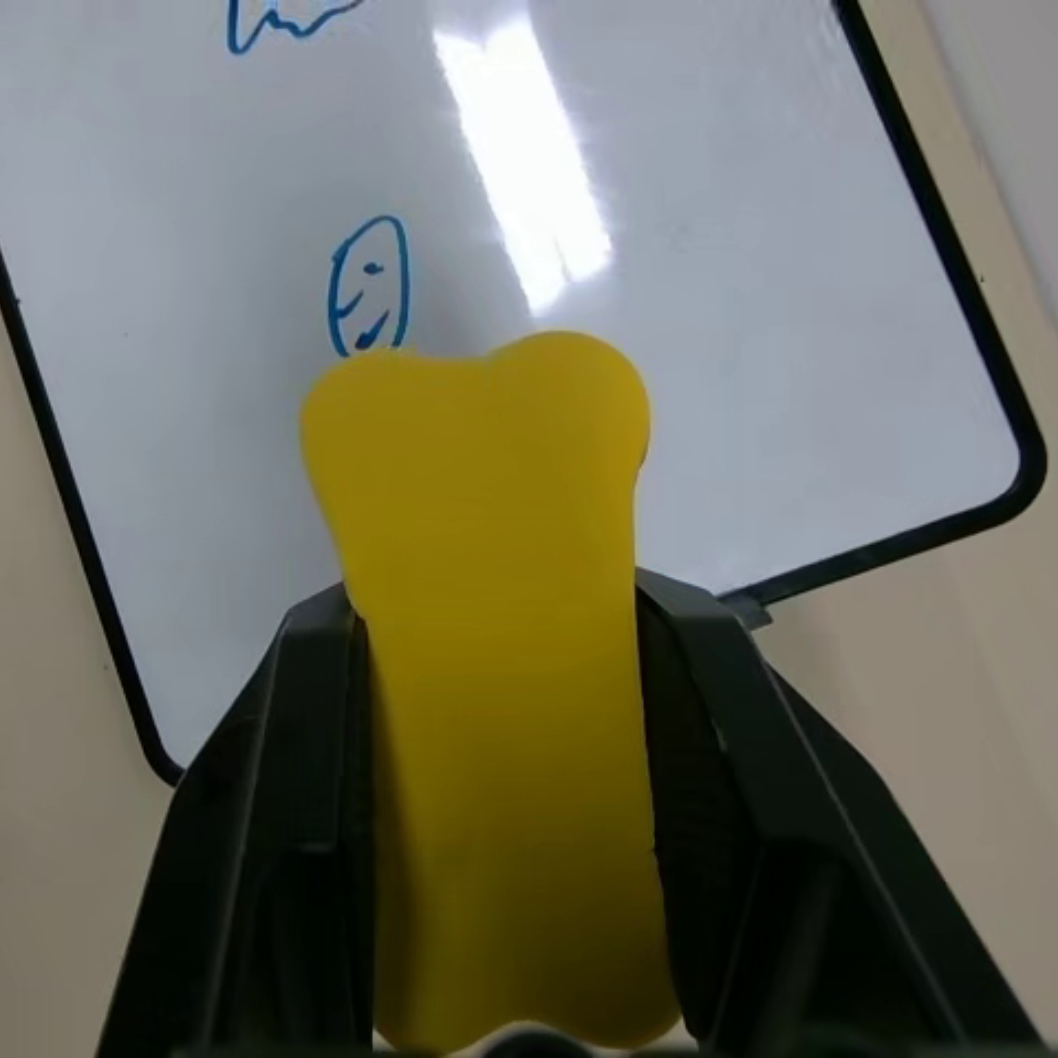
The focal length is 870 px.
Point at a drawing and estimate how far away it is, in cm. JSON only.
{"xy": [369, 281], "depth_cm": 18.1}
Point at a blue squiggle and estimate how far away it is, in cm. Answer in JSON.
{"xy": [232, 38], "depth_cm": 18.8}
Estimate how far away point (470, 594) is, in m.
0.08
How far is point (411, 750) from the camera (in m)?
0.08
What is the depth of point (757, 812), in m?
0.06
